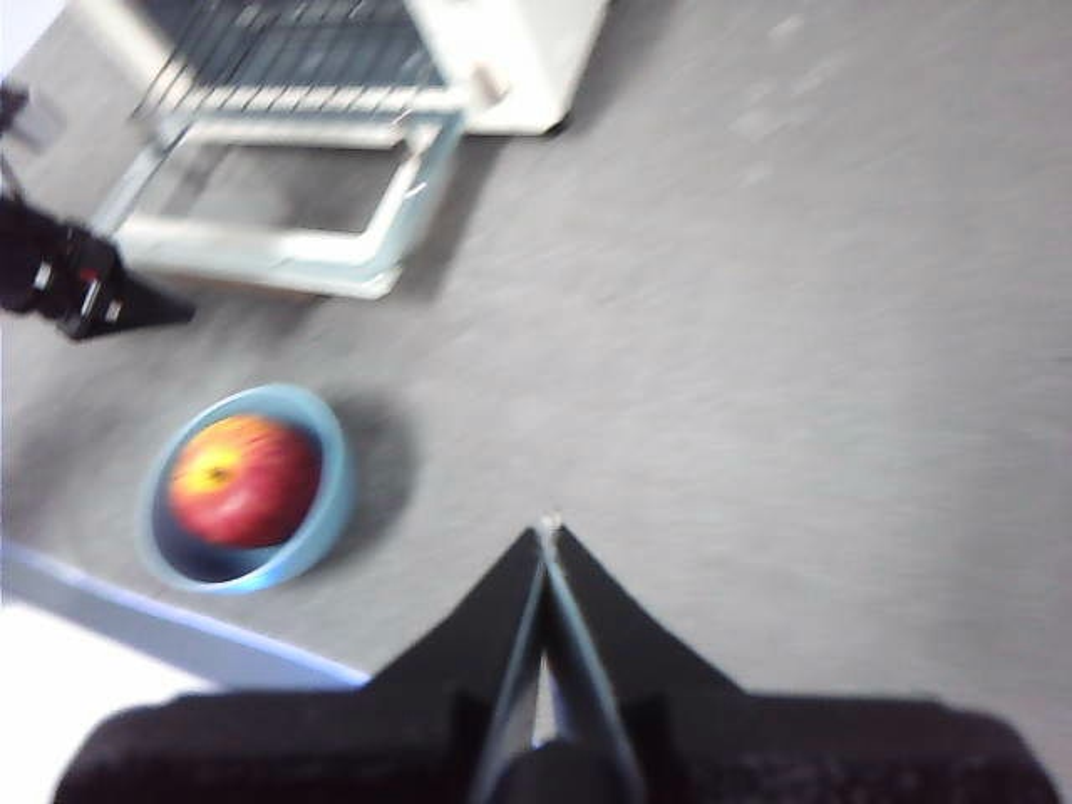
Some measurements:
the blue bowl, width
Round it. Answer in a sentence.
The true width of the blue bowl is 12 cm.
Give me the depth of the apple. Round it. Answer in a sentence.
The apple has a depth from the camera of 41 cm.
